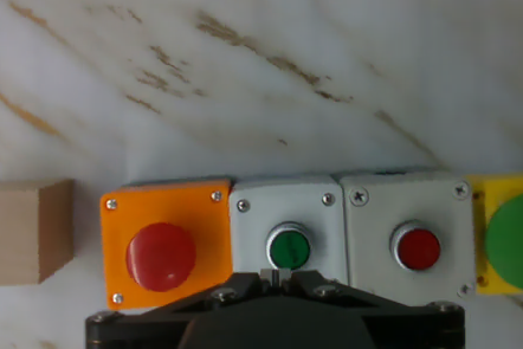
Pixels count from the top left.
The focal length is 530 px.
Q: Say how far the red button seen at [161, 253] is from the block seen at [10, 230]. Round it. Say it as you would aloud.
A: Ten centimetres.
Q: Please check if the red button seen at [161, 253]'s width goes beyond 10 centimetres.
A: No.
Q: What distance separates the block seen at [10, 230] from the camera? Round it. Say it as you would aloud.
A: Thirty-four centimetres.
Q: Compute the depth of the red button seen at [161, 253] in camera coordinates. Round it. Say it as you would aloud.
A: Thirty-one centimetres.
